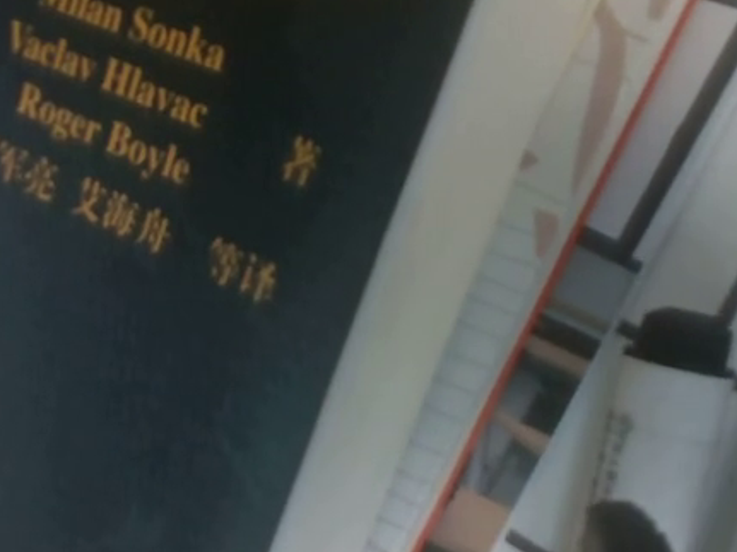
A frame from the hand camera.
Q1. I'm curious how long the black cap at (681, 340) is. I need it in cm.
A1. Roughly 1.3 cm at its longest.

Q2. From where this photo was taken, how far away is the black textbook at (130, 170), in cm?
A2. Depth: 13.2 cm.

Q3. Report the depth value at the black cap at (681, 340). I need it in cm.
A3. Roughly 15.1 cm from the viewpoint.

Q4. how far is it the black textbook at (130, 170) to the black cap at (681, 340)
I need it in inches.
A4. Straight line: 3.2 in.

